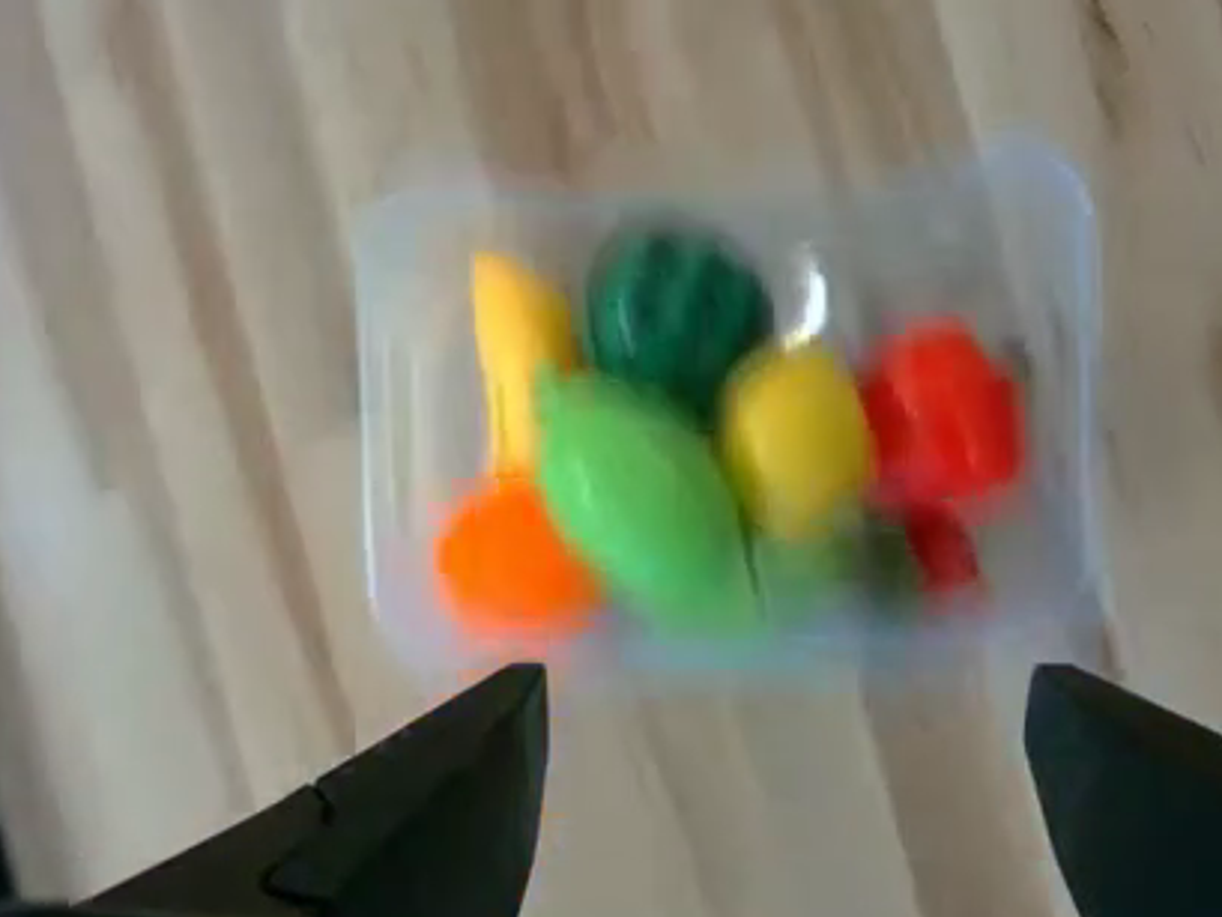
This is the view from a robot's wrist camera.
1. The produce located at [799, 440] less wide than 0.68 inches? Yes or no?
No.
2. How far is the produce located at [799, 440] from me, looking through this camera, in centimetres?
About 26.9 centimetres.
